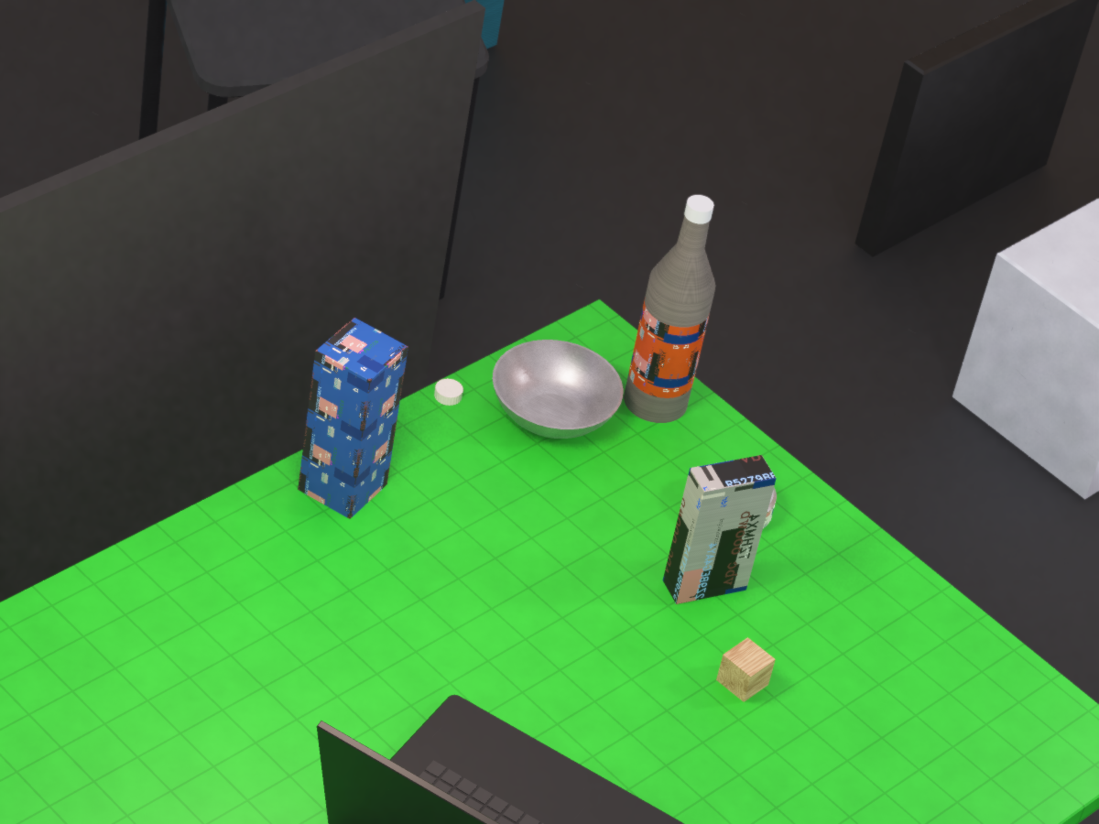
1. how wide the bottle is?
a: 0.03 m b: 0.07 m
b
2. Before the grasp: does the cube at pixel <745, 669> fit within a 0.12 m grip aperture?
a: Yes b: No
a
3. Grasp planning: width of the bowl?
a: 0.15 m b: 0.21 m c: 0.30 m
a
